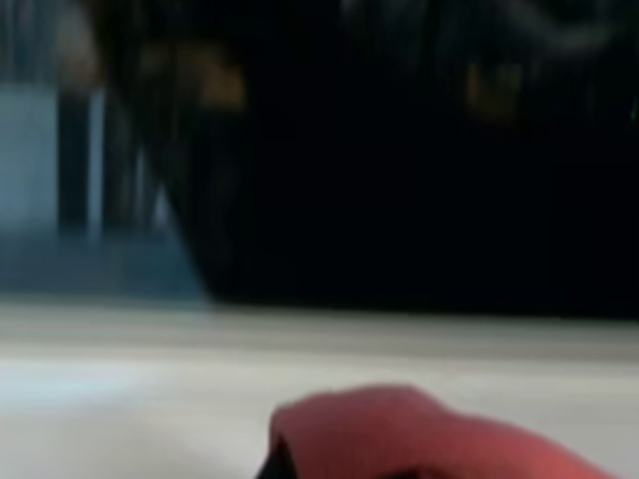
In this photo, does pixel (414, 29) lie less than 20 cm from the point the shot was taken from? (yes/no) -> No
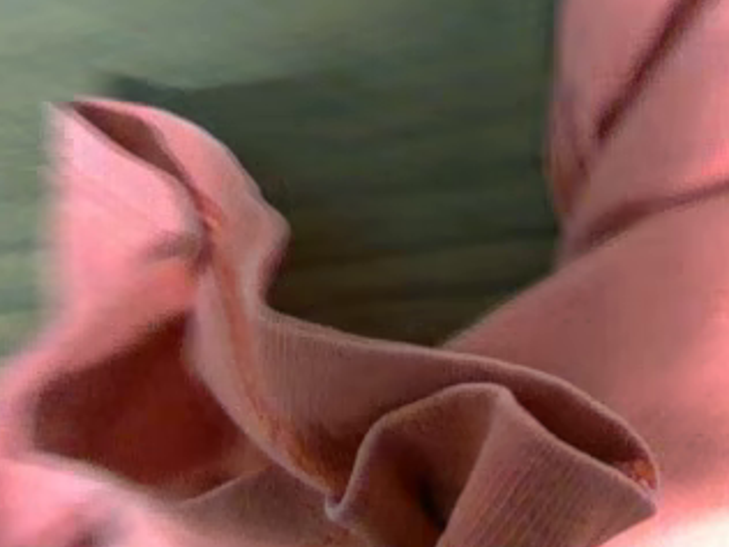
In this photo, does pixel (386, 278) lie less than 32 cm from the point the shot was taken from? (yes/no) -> Yes
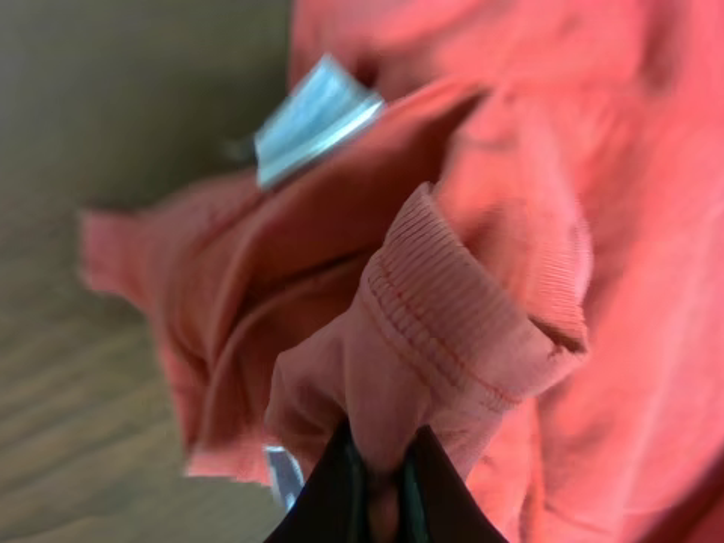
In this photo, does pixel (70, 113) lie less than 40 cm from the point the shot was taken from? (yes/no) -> Yes
